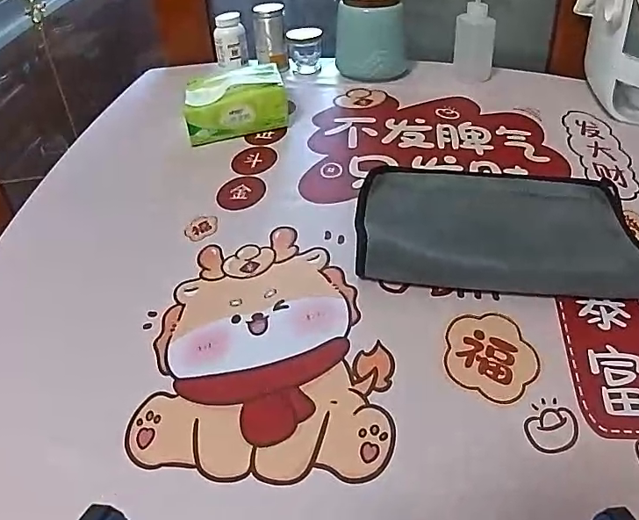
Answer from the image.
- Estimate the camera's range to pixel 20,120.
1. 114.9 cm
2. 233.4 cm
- 1
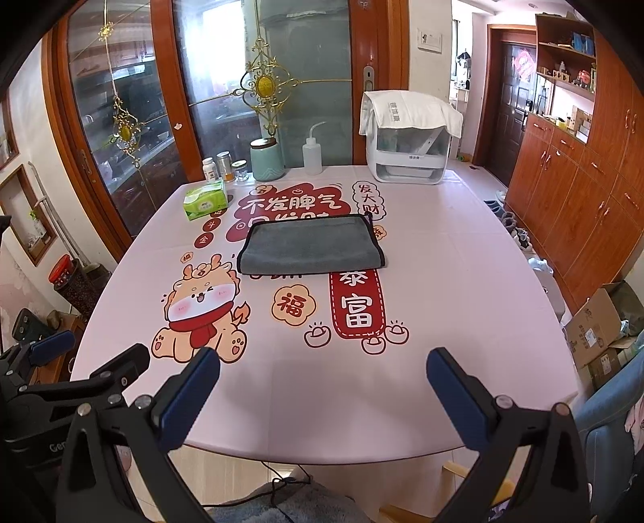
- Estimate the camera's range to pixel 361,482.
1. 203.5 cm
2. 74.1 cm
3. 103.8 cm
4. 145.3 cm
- 2
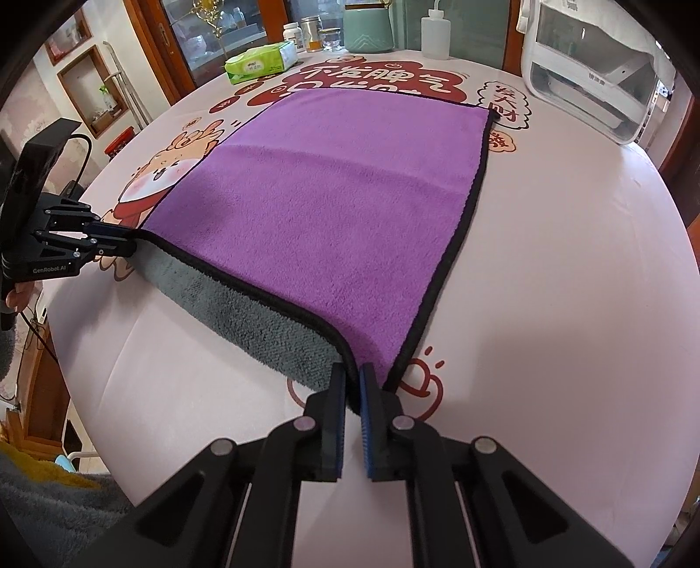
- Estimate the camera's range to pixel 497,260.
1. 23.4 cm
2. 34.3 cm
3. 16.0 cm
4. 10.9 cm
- 3
